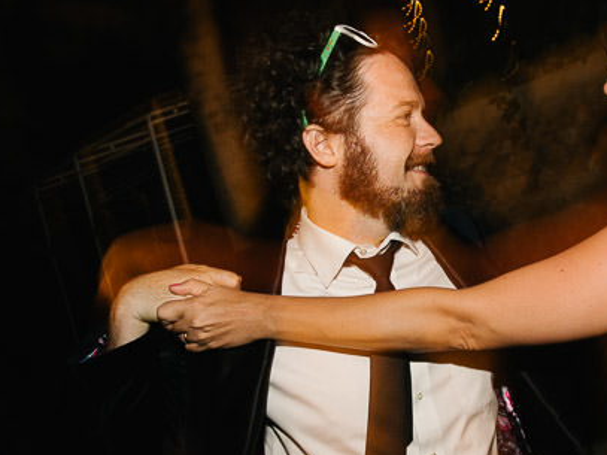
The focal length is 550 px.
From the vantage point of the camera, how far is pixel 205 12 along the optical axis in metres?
4.27

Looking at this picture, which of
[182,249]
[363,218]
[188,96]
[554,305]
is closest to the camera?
[554,305]

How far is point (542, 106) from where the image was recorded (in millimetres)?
4150

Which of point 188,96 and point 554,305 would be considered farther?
point 188,96

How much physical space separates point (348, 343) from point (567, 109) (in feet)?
11.0

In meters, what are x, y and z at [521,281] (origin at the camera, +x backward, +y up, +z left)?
(-1.37, -0.14, -0.57)

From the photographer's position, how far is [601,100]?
12.4ft

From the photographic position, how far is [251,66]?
7.85ft

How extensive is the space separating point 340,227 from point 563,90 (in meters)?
3.06

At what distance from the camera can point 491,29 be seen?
16.5 ft

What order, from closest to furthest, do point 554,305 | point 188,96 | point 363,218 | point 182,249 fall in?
1. point 554,305
2. point 363,218
3. point 182,249
4. point 188,96

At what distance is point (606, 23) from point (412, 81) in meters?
0.70

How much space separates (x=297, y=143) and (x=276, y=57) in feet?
1.29

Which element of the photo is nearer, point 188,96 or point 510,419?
point 510,419

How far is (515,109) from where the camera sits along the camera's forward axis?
14.0 feet

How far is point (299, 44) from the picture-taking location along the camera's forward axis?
86.8 inches

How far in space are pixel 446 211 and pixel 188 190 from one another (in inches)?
138

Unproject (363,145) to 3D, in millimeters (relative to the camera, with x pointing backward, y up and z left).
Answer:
(-1918, 278, -212)

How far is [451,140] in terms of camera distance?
4.49 metres

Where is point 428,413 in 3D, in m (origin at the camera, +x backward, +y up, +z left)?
(-1.61, -0.58, -0.38)

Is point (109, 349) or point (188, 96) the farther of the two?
point (188, 96)

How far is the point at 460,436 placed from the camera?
1.61m

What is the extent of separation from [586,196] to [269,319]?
3130mm
